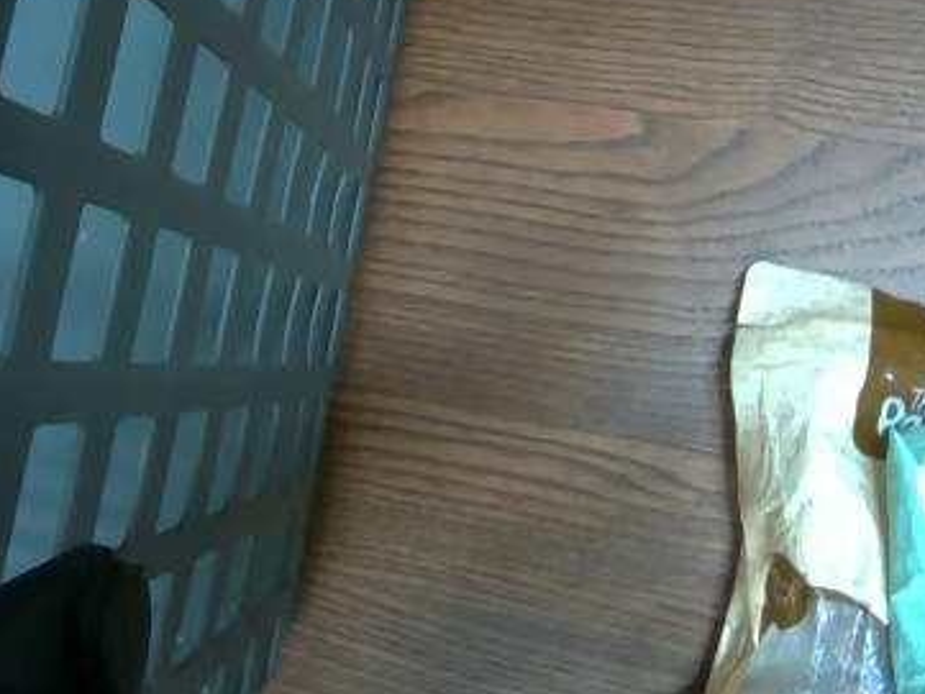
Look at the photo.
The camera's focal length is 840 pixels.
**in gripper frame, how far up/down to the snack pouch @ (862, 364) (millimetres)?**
You'd move 66 mm down.

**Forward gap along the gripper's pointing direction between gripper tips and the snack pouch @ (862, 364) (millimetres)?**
165 mm from the fingertips.

